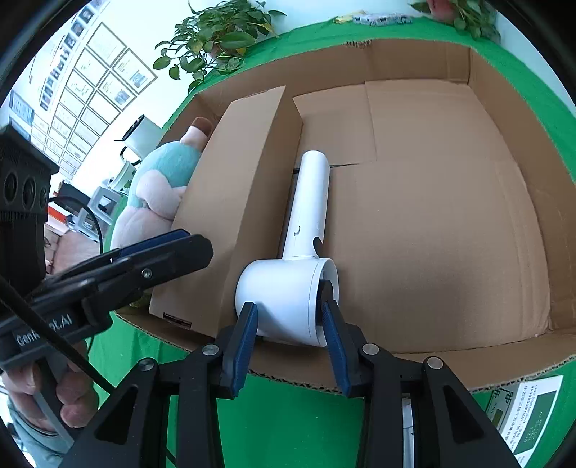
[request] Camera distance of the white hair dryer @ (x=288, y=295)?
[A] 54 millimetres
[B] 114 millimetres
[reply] B
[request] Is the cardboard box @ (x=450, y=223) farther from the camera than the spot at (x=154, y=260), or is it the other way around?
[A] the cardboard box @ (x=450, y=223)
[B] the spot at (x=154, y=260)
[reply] A
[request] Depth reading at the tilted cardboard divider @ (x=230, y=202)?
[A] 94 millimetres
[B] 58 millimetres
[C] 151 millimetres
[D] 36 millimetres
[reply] C
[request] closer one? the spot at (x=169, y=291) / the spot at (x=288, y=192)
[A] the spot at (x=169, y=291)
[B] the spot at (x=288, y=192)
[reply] A
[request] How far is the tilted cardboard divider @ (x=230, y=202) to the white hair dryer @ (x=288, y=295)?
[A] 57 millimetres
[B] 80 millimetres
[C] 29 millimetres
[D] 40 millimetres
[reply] B
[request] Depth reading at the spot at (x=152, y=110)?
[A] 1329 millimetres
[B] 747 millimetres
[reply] A
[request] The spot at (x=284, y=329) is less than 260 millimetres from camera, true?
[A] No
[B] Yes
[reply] B
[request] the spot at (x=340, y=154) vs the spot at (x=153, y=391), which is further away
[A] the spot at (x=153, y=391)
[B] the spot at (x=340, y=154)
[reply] B
